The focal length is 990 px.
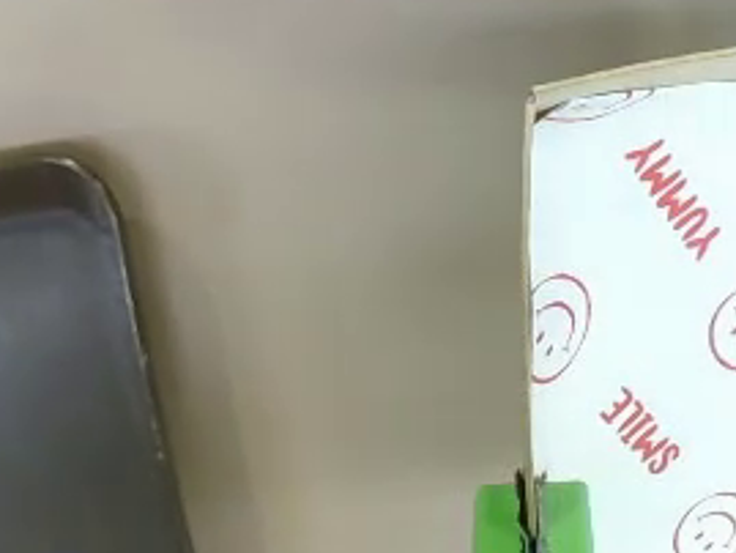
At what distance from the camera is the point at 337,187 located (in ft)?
1.13

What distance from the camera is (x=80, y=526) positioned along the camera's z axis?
378 mm

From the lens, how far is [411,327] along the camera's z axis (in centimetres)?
34.7

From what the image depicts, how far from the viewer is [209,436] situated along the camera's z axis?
366 mm

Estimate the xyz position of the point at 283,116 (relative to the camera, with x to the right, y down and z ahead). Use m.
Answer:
(-0.030, -0.055, 0.344)

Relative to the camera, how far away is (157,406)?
14.21 inches

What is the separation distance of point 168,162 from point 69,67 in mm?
54

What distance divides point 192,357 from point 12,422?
0.275 ft

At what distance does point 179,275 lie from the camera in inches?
14.11

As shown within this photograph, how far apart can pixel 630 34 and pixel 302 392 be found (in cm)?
17.1

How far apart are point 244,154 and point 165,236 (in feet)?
0.14

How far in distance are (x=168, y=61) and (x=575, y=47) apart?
0.475ft

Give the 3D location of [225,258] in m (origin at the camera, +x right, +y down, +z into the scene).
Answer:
(-0.051, -0.006, 0.354)

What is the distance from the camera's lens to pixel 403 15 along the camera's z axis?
33.2 centimetres

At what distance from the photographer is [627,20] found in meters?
0.32

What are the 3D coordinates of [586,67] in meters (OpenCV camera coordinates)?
(0.073, -0.071, 0.324)

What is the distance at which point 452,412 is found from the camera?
1.146 feet

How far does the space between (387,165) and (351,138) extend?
0.02m
